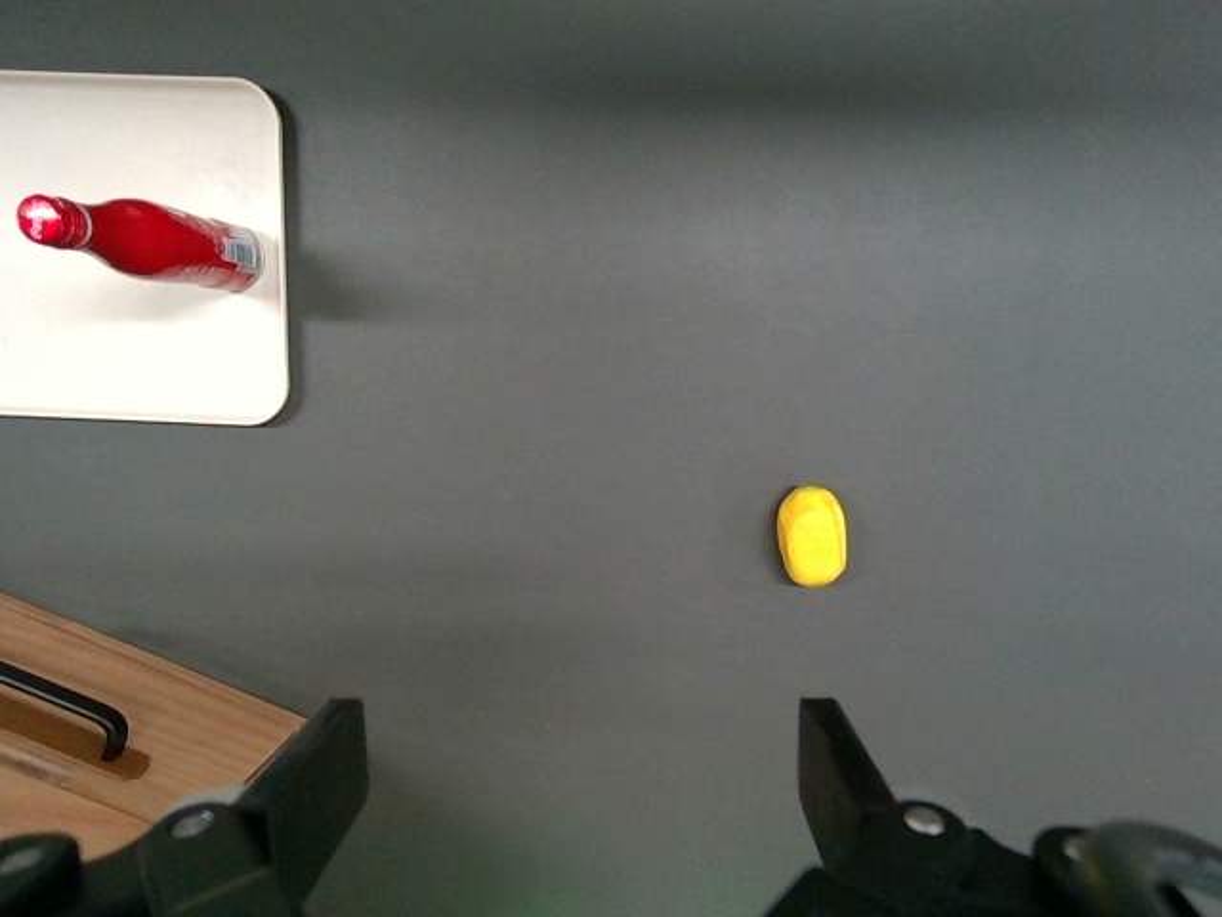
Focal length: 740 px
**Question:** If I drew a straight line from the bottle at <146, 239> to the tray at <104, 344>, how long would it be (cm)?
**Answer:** around 19.6 cm

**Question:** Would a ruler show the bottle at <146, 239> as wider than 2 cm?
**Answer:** yes

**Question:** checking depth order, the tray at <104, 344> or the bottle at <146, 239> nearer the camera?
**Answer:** the bottle

